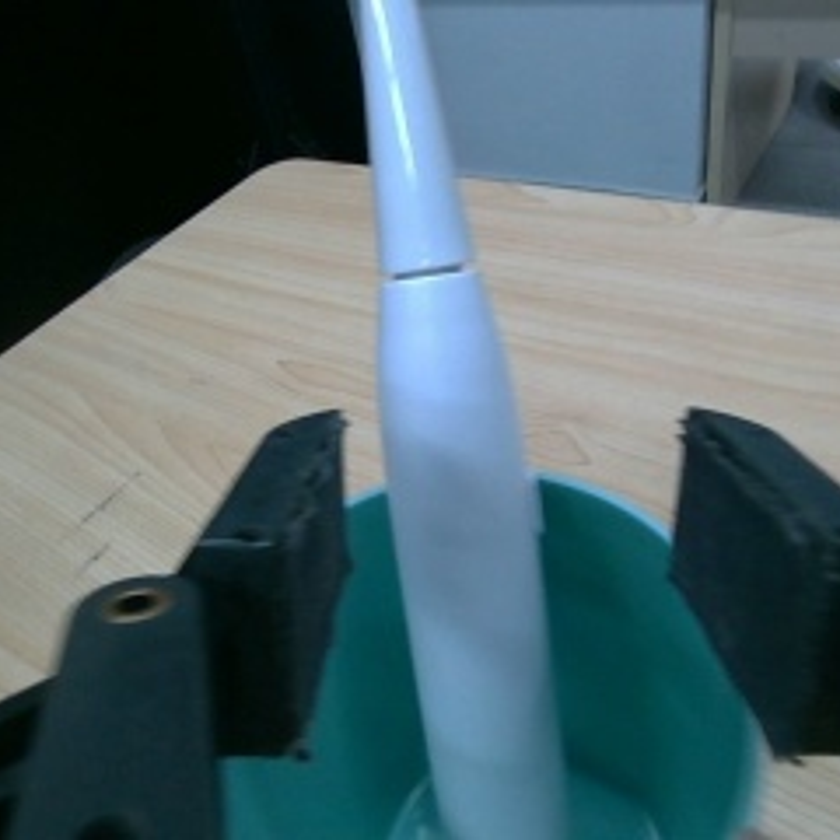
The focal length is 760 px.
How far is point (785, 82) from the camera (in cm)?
167.2
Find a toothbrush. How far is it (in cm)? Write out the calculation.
Position in the image: (453, 474)
Edges: (382, 429), (514, 413)
Apparent span = √((514 - 382)² + (429 - 413)²) = 133 px
Physical span ≈ 2.3 cm
Distance = focal length · physical span / apparent span = 760 · 2.3 / 133 = 13.1 cm
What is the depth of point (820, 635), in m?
0.07
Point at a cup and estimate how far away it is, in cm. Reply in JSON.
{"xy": [656, 698], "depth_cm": 16.8}
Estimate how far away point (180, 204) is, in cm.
117.6
